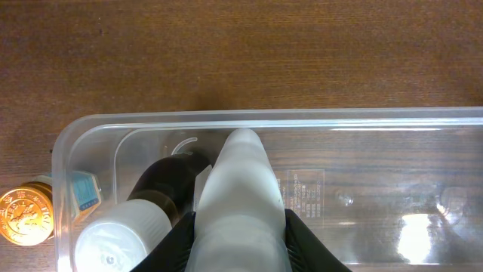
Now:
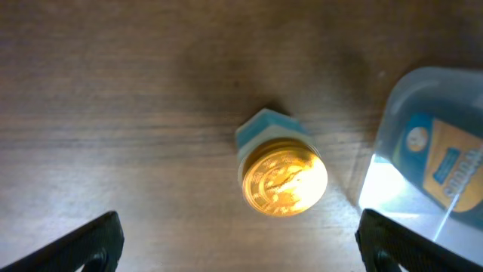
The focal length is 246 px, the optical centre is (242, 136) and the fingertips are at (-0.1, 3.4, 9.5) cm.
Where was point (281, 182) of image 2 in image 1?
[21, 213]
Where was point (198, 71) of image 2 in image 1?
[24, 144]
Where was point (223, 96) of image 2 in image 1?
[43, 160]
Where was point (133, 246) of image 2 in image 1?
out of view
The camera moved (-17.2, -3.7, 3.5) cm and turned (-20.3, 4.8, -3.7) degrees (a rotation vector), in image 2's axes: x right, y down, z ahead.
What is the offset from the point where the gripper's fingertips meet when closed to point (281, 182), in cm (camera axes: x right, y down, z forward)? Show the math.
Same point in image 1: (21, 213)
Lens distortion: small
Corrected for the turn = (21, 213) rotated by (20.3, -4.8, 3.7) degrees = (-12, 110)
Disparity in x = -12 - 281 = -293 px
Pixels from centre = -12 - 242 = -254 px
Depth = (focal length * move right - pixels from centre * move ahead) / disparity = (246 * (-17.2) - (-254) * 3.5) / (-293) = (-4231.2 - (-889)) / (-293) = -3342.2 / (-293) = 11.4 cm
Right of the camera = (x - centre x) * depth / focal length = (281 - 242) * 11.4 / 246 = 1.8 cm
Down from the camera = (y - centre y) * depth / focal length = (182 - 136) * 11.4 / 246 = 2.1 cm
From the fingertips = (right, down, depth) - fingertips = (1.8, 2.1, 11.4) - (-0.1, 3.4, 9.5) = (1.9, -1.3, 1.9) cm
Between the fingers? no
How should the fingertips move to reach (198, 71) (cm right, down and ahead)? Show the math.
Same point in image 1: (24, 144)
Lens distortion: small
Corrected for the turn = (24, 144) rotated by (20.3, -4.8, 3.7) degrees = (-30, 33)
Disparity in x = -30 - 198 = -228 px
Pixels from centre = -30 - 242 = -272 px
Depth = (focal length * move right - pixels from centre * move ahead) / disparity = (246 * (-17.2) - (-272) * 3.5) / (-228) = (-4231.2 - (-952)) / (-228) = -3279.2 / (-228) = 14.4 cm
Right of the camera = (x - centre x) * depth / focal length = (198 - 242) * 14.4 / 246 = -2.6 cm
Down from the camera = (y - centre y) * depth / focal length = (71 - 136) * 14.4 / 246 = -3.8 cm
From the fingertips = (right, down, depth) - fingertips = (-2.6, -3.8, 14.4) - (-0.1, 3.4, 9.5) = (-2.5, -7.2, 4.9) cm
Between the fingers? no
